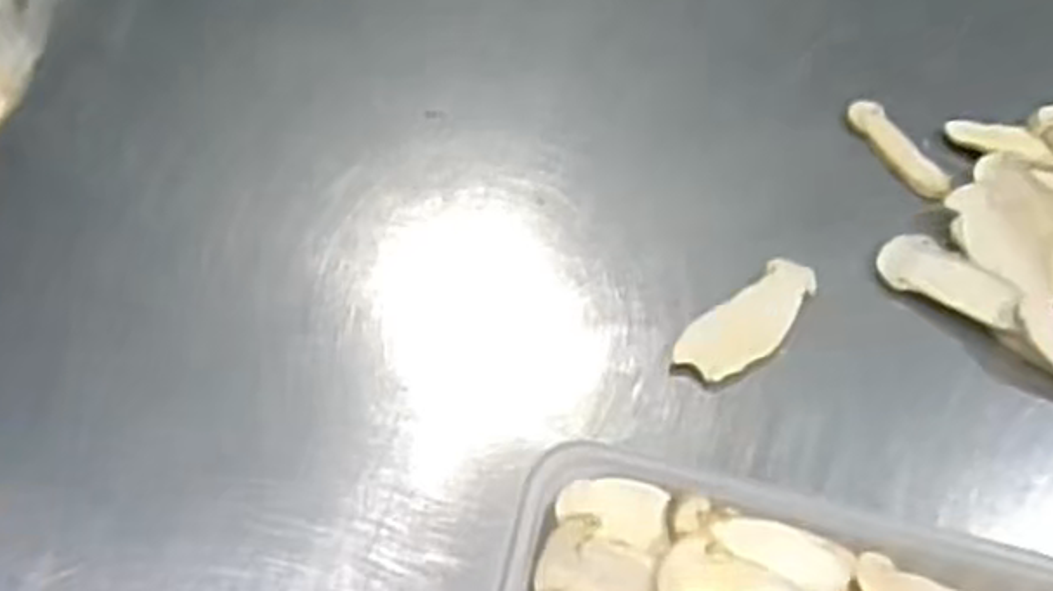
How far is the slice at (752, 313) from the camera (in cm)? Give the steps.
Edge pixels: (676, 367), (807, 266)
Real size ≈ 5.5 cm
Size in pixels = sqrt((807 - 676)^2 + (367 - 266)^2) = 165 px
Focal length ≈ 1140 px
Depth = focal length * real size / size in pixels = 1140 * 5.5 / 165 = 38.0 cm
